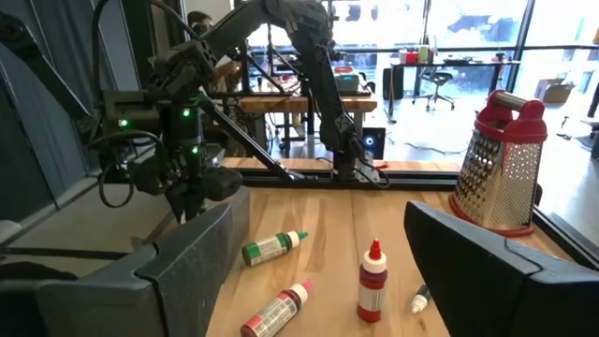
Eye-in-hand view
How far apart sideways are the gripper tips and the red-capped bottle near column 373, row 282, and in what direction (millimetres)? right: 82 mm
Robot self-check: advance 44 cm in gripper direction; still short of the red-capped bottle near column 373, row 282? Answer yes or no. no
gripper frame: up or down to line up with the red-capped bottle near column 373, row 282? down
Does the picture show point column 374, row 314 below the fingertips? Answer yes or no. yes
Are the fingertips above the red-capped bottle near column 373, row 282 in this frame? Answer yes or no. yes
